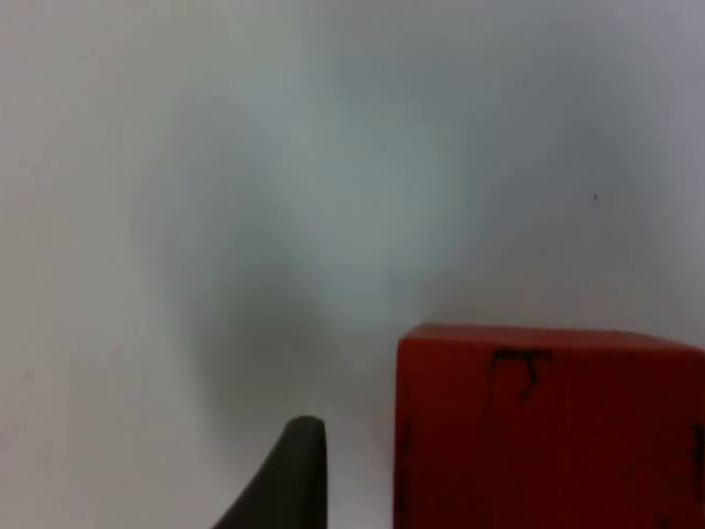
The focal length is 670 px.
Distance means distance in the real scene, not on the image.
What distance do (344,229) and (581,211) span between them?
2.14 inches

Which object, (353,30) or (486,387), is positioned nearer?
(486,387)

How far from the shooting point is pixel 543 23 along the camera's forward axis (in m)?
0.16

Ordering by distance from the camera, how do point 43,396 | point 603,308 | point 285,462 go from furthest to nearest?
point 43,396, point 603,308, point 285,462

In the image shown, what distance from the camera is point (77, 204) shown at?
0.17m

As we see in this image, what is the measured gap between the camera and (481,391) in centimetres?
10.7

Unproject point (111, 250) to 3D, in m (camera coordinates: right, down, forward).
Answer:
(-0.061, -0.008, 0.171)

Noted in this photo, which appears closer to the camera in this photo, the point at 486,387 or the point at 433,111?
the point at 486,387

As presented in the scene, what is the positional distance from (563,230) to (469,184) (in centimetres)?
2.4

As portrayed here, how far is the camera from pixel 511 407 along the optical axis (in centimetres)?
10.6

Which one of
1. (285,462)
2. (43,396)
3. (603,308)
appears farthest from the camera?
(43,396)

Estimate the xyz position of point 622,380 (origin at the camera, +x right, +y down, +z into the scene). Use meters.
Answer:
(0.041, 0.015, 0.103)

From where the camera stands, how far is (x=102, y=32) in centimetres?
17.4

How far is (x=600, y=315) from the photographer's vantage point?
0.495ft

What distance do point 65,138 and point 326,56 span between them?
0.07 metres

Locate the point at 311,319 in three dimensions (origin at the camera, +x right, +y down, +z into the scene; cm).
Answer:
(-1.0, 0.9, 16.2)

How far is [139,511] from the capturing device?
0.17 meters

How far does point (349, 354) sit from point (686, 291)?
76 mm

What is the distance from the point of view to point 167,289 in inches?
6.63

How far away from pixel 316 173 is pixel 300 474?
89mm

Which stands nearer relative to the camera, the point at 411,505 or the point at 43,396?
the point at 411,505

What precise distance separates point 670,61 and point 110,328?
0.15 meters

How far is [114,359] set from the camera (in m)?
0.17
